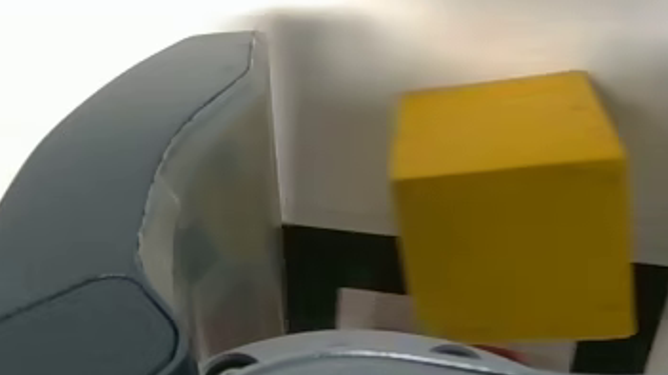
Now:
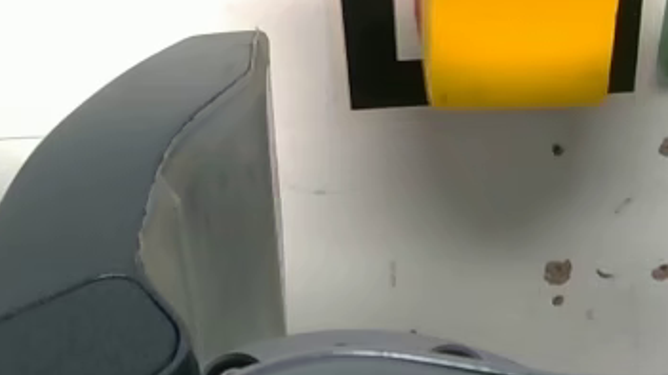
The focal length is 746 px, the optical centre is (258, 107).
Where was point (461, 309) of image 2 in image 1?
out of view
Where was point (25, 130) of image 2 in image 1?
out of view
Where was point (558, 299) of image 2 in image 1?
out of view
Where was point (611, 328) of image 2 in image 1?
out of view
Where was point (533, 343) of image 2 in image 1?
out of view
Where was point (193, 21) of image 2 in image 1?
out of view
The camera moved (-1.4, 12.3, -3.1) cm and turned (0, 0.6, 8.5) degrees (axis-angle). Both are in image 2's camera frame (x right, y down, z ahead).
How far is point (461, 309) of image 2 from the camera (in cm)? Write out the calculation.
Same point in image 1: out of view, so can't triangulate
Estimated depth ≈ 30.6 cm
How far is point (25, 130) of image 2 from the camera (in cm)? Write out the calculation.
Same point in image 1: out of view, so can't triangulate
Estimated depth ≈ 29.4 cm
